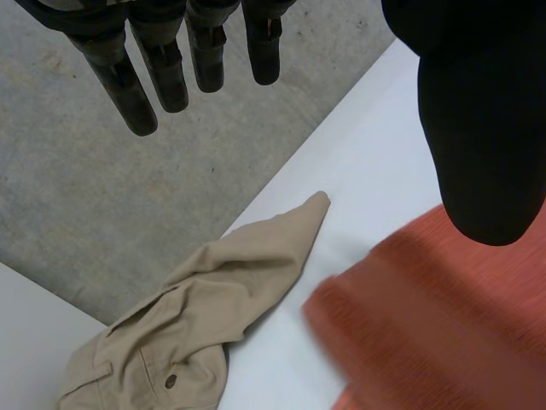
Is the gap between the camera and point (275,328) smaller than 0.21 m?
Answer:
No
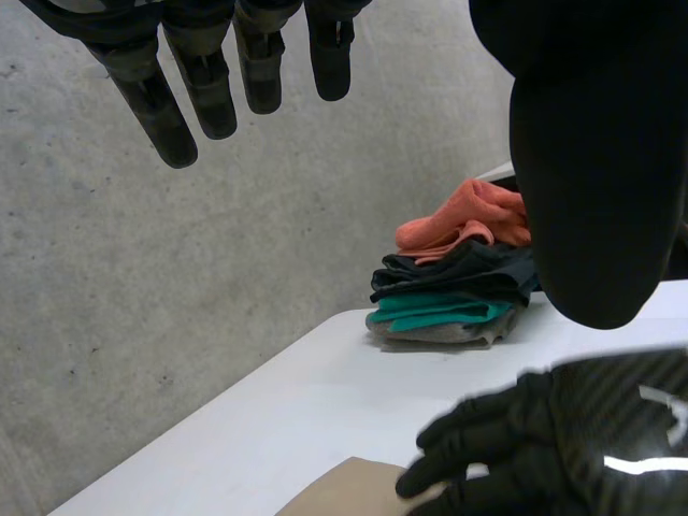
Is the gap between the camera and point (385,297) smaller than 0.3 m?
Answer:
No
